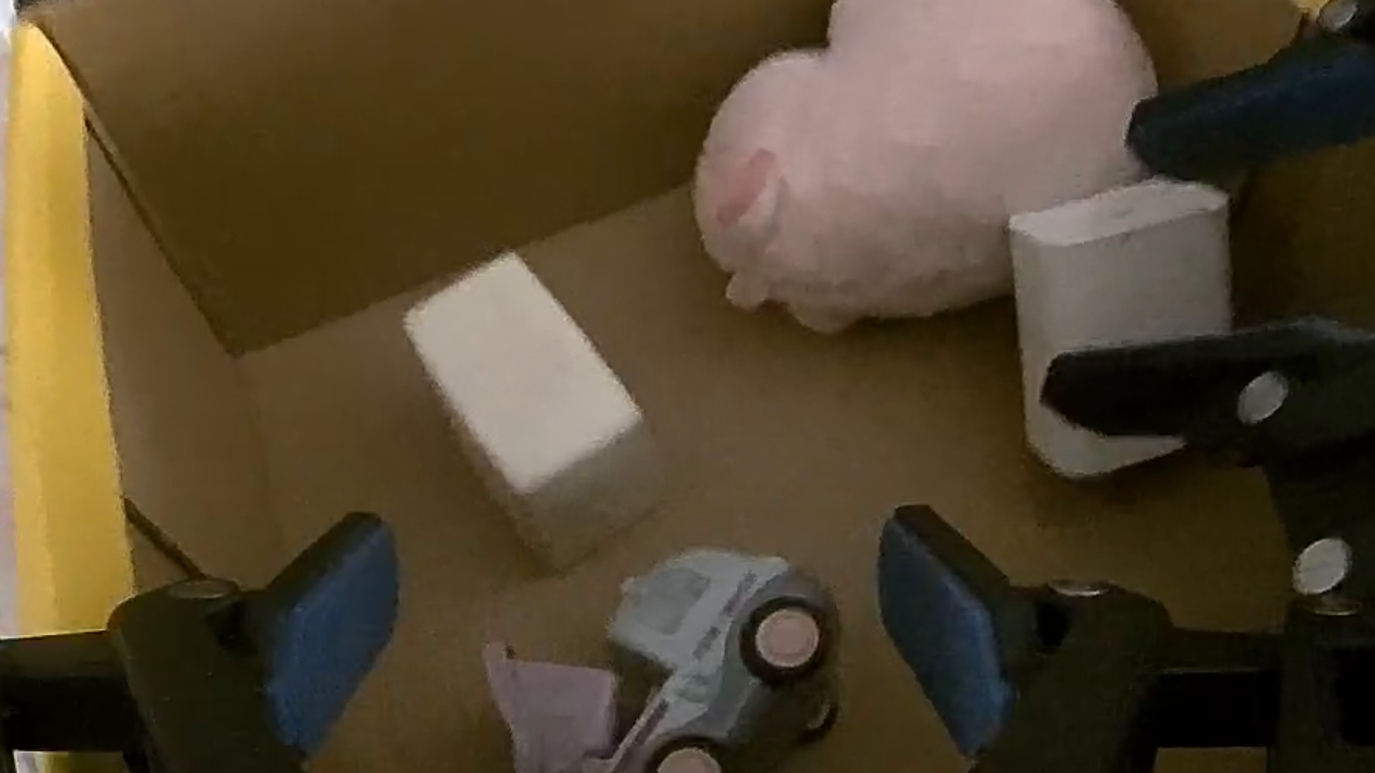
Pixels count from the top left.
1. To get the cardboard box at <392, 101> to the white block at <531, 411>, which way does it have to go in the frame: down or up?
down
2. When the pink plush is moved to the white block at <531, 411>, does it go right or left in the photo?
left
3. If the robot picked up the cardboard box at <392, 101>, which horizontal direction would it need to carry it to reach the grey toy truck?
right
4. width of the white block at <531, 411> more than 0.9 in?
yes
